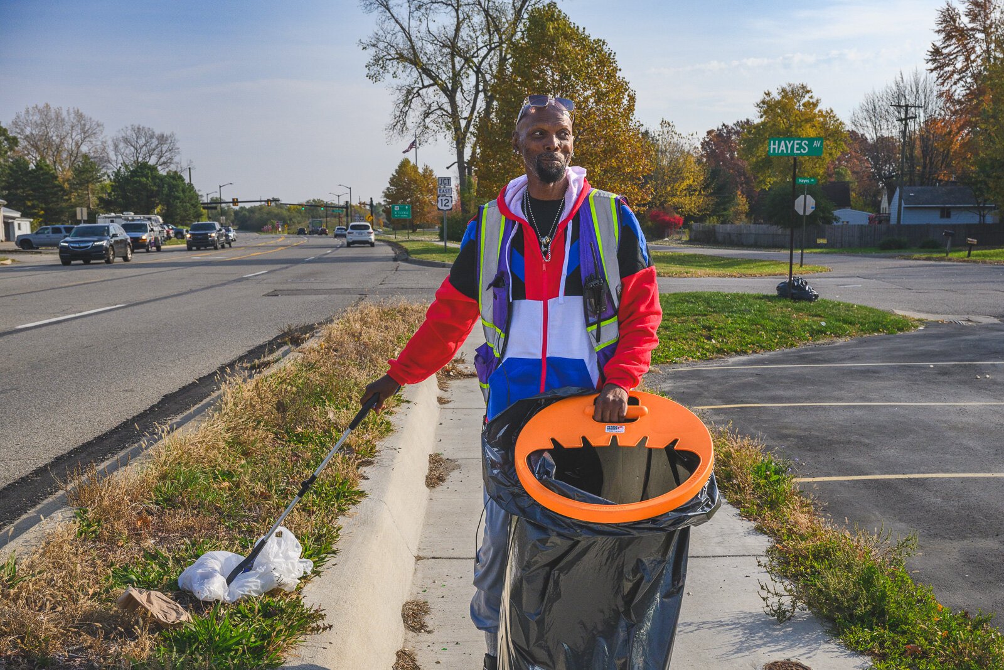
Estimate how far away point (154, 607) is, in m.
2.676
